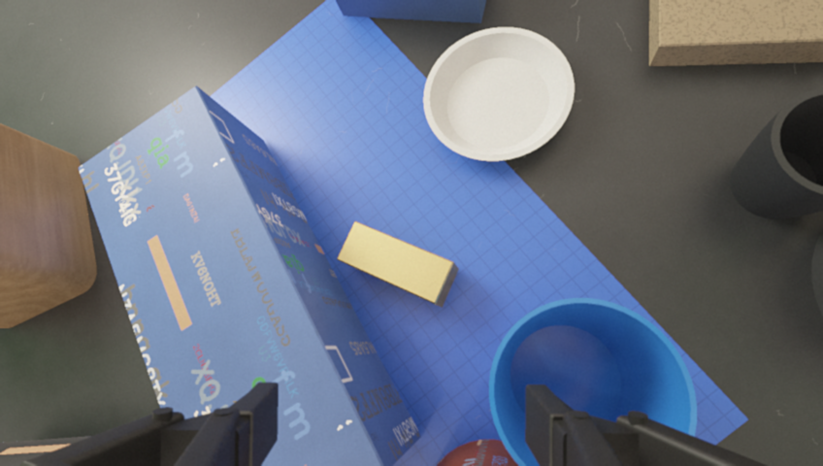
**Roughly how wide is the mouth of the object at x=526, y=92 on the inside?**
7.8 cm

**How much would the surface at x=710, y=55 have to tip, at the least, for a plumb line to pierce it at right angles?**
90°

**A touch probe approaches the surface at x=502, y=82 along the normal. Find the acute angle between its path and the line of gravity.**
0°

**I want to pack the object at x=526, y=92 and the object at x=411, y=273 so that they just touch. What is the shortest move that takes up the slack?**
5.9 cm

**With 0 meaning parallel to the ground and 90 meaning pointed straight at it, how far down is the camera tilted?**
71°

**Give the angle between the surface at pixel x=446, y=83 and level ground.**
48°

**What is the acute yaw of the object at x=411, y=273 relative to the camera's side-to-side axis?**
25°

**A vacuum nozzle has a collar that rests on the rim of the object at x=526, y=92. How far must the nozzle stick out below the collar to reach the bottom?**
1.2 cm

